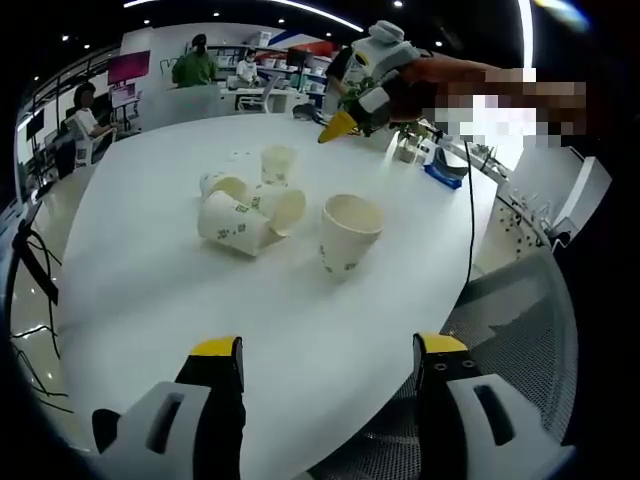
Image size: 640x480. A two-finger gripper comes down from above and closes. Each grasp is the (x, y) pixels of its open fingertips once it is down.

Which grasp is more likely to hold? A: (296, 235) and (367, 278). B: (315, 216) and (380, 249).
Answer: B

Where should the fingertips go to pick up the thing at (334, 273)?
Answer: [[313, 218], [383, 244]]

